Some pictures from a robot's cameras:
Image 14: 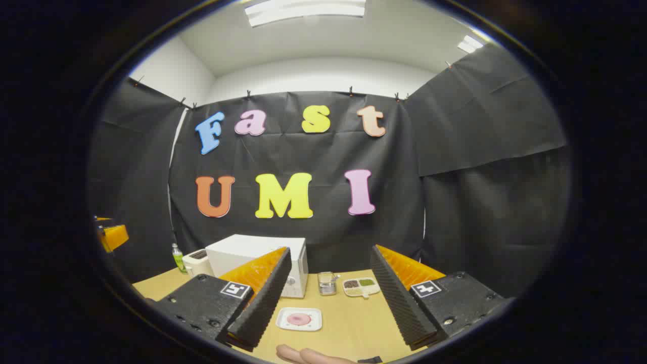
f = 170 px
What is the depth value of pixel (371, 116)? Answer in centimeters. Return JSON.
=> {"value_cm": 103.2}
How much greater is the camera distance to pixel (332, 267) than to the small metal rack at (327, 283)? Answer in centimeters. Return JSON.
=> {"value_cm": 29.7}
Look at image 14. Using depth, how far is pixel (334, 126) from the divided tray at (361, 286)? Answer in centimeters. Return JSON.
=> {"value_cm": 105.6}
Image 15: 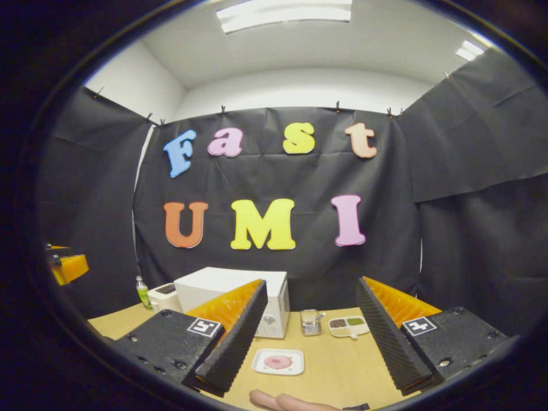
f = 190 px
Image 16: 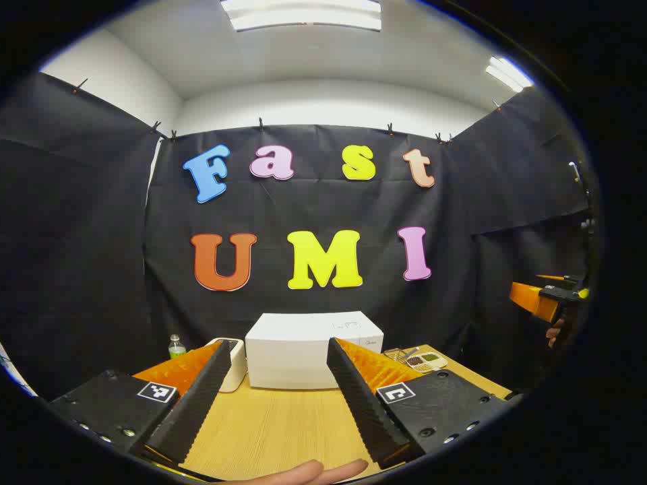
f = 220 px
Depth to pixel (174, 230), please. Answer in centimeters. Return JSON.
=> {"value_cm": 83.4}
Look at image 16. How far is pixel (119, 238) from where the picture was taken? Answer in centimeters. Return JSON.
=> {"value_cm": 61.4}
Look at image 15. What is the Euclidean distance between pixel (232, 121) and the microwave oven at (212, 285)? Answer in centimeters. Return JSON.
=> {"value_cm": 109.5}
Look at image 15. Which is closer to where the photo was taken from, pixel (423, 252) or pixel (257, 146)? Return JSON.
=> {"value": "pixel (423, 252)"}
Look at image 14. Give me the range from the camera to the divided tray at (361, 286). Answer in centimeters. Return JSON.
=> {"value_cm": 59.5}
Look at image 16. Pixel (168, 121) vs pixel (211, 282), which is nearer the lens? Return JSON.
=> {"value": "pixel (211, 282)"}
